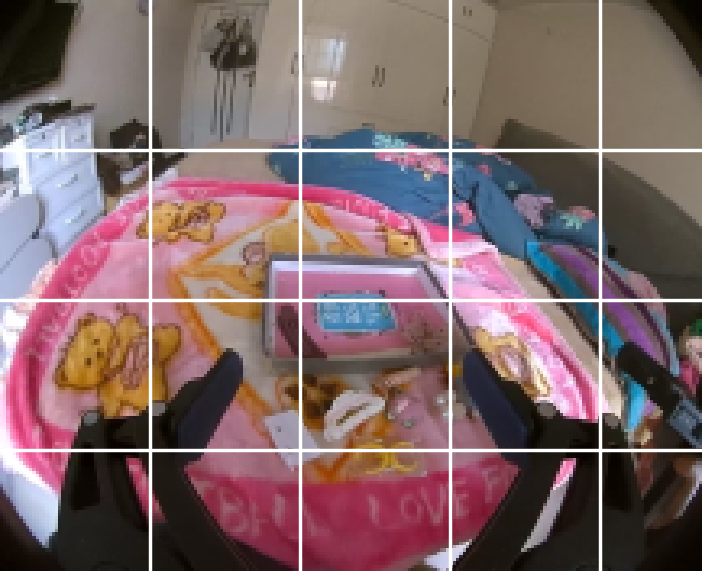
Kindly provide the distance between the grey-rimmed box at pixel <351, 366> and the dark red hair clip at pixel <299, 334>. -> 9.2 cm
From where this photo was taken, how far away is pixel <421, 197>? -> 71.7 cm
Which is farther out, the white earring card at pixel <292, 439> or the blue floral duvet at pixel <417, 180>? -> the blue floral duvet
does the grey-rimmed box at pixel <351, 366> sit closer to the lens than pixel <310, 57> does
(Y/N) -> Y
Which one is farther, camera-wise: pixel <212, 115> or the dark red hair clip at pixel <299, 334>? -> pixel <212, 115>
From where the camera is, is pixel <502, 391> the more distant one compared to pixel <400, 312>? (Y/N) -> N
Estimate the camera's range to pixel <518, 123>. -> 169.6 cm
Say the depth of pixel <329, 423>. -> 25.5 cm
